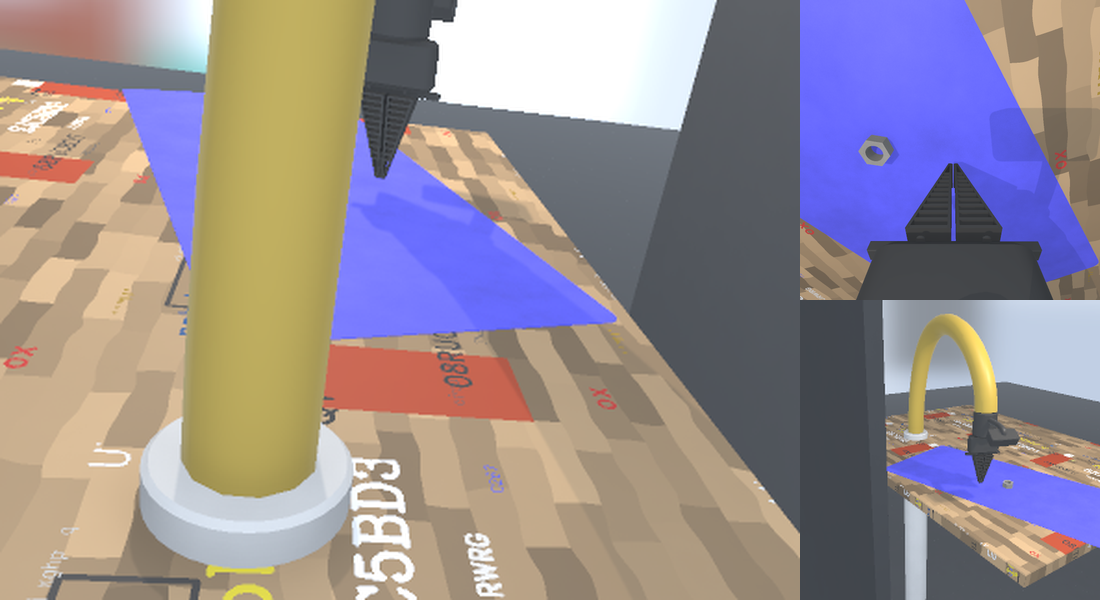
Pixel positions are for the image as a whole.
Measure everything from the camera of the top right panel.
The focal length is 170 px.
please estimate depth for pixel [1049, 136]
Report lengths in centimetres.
It's roughly 17.3 centimeters from the lens.

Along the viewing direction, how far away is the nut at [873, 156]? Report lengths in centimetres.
I'd say 17.4 centimeters.

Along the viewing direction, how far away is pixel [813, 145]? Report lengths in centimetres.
It's 17.5 centimeters away.

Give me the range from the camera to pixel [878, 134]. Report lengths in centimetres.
17.0 centimeters or so.

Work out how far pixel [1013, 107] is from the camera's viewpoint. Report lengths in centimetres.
Somewhere near 15.9 centimeters.

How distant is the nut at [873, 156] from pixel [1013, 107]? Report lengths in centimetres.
They're about 14.3 centimeters apart.

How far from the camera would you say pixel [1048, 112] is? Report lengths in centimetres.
Around 16.2 centimeters.

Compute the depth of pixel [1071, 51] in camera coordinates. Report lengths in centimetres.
Roughly 14.0 centimeters from the viewpoint.

